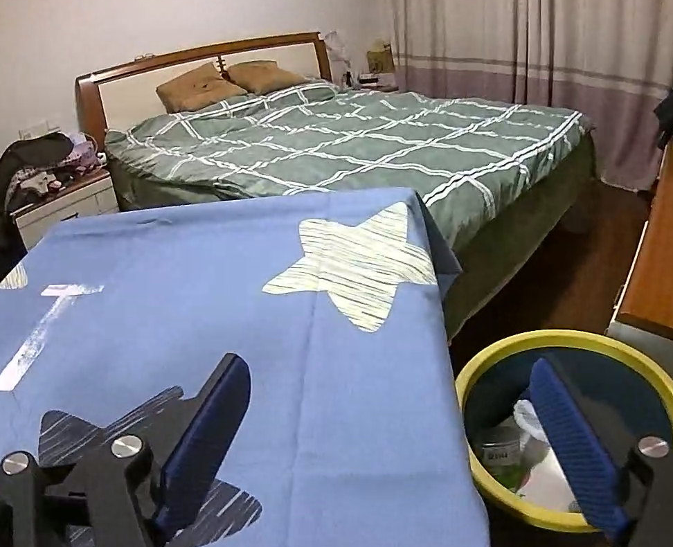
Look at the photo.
Checking the point at (x=286, y=191) against the point at (x=163, y=318), the one with less depth is the point at (x=163, y=318).
Checking the point at (x=593, y=47) against the point at (x=155, y=521), the one with less depth is the point at (x=155, y=521).
Checking the point at (x=437, y=77) against the point at (x=196, y=254), the one with less depth is the point at (x=196, y=254).
The actual distance between the point at (x=155, y=521) and the point at (x=286, y=191) is close to 45 in.
From the lens, the point at (x=545, y=41) is about 93 in away.
As the crow flies, the point at (x=545, y=41) to the point at (x=437, y=77) is 38 in.
